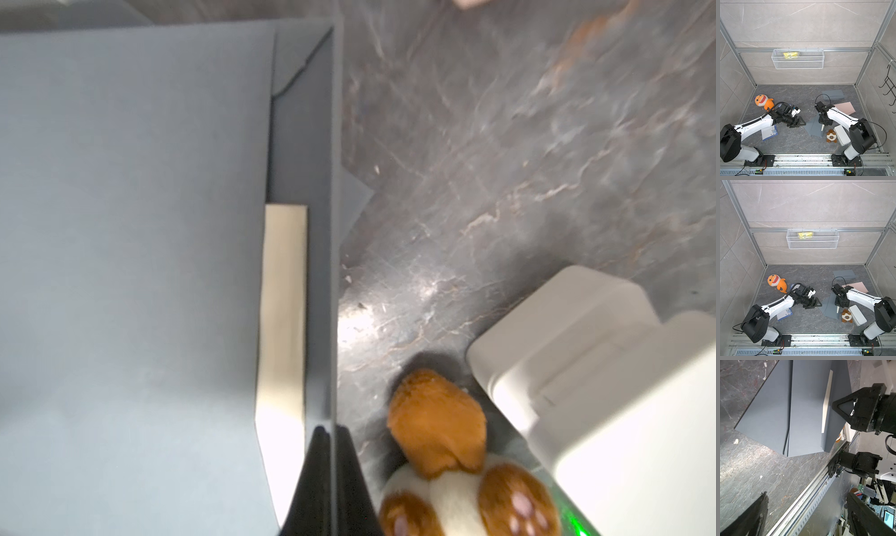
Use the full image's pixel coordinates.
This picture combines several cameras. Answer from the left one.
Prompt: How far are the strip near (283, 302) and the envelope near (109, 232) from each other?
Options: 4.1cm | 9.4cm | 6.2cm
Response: 6.2cm

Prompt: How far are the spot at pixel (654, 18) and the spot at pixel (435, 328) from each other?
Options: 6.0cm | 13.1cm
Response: 13.1cm

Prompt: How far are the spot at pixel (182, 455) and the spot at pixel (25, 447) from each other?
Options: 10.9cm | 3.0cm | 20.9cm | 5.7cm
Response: 5.7cm

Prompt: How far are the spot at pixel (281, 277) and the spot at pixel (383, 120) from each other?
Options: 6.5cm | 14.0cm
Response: 6.5cm

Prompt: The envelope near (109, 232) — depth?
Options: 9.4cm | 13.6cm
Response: 9.4cm

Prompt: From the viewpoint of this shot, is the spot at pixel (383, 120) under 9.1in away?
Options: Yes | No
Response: Yes

